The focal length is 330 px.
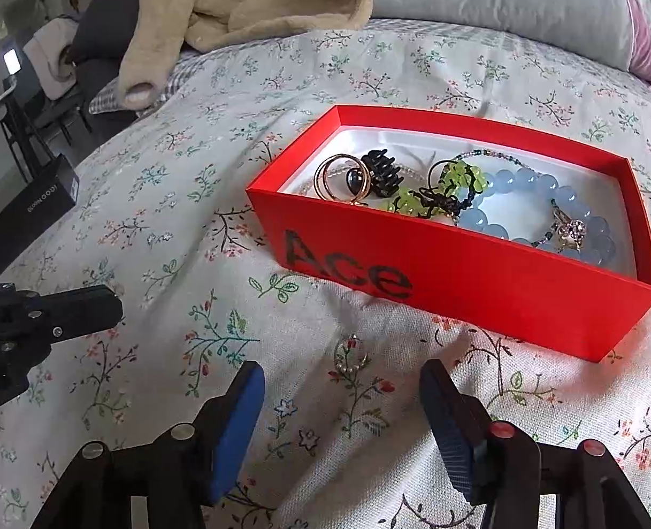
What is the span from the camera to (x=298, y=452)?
0.12m

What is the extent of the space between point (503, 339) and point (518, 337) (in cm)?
1.1

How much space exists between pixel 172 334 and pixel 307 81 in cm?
39.6

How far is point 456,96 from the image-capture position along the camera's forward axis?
1.000ft

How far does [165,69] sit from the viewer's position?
64.3cm

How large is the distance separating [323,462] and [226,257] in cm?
12.1

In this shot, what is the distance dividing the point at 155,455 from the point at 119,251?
0.687 ft

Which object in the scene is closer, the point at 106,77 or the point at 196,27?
the point at 196,27

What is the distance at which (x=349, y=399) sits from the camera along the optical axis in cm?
12.9

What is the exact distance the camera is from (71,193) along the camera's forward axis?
323 mm

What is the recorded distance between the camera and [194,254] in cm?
19.7

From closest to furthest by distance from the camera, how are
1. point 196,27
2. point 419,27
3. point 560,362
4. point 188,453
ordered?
point 188,453
point 560,362
point 419,27
point 196,27

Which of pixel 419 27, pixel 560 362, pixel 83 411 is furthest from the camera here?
pixel 419 27

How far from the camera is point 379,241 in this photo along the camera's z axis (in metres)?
0.13

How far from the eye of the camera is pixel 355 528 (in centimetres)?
8.6

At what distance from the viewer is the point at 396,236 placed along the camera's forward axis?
0.12m

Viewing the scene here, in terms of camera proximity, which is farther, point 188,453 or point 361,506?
point 361,506

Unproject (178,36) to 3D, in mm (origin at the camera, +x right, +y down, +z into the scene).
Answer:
(-402, -616, 668)

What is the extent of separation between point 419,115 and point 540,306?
123mm

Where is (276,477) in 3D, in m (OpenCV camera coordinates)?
(-0.021, 0.086, 0.114)

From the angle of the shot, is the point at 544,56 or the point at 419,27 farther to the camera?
the point at 419,27

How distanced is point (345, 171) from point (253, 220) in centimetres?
7.0

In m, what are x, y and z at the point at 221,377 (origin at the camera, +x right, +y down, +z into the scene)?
(-0.051, 0.055, 0.149)
